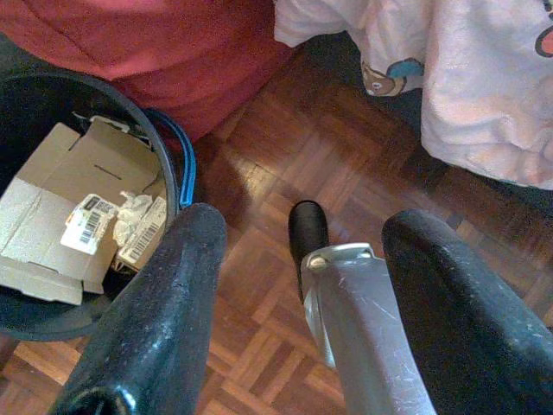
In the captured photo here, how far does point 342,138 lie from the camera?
643 millimetres

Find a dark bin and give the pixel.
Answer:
(53, 111)

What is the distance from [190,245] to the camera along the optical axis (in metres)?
0.076

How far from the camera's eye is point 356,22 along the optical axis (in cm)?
35.3

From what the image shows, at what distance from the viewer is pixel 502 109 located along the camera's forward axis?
12.86 inches

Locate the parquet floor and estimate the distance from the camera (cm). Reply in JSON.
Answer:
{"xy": [259, 198], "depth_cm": 65.2}

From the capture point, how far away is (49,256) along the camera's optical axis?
1.479ft

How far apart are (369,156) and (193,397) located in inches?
24.23

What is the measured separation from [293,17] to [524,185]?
31.7 centimetres

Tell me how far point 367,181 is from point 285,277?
23.3 centimetres

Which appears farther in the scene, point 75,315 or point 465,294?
point 75,315

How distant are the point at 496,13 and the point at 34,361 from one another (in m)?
0.874

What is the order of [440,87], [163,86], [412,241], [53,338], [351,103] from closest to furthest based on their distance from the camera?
1. [412,241]
2. [440,87]
3. [53,338]
4. [163,86]
5. [351,103]

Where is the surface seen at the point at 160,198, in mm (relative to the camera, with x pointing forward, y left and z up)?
(477, 160, 12)

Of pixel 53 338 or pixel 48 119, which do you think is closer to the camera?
pixel 53 338

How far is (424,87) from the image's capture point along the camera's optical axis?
13.26 inches

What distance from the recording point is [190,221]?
0.087 m

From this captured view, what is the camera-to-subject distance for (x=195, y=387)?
72mm

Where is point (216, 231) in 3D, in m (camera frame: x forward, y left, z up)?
(0.089, 0.015, -0.006)
